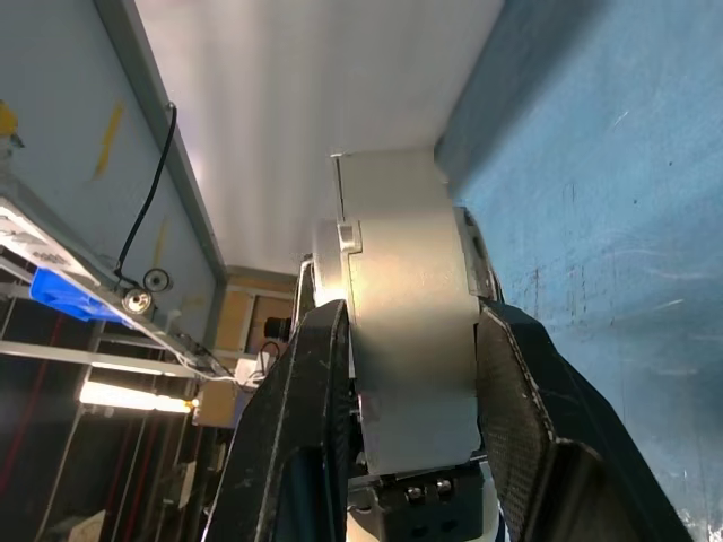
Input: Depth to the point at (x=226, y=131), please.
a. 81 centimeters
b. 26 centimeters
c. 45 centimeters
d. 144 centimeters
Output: a. 81 centimeters
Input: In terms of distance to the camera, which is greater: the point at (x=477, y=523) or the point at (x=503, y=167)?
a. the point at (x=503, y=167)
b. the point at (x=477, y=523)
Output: a. the point at (x=503, y=167)
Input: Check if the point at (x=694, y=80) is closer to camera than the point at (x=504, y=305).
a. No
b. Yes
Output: a. No
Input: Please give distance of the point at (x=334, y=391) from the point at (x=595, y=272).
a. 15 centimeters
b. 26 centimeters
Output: b. 26 centimeters
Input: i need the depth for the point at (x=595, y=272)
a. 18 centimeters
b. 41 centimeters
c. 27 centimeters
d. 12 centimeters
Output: c. 27 centimeters
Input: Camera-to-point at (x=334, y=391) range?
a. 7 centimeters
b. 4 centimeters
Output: a. 7 centimeters
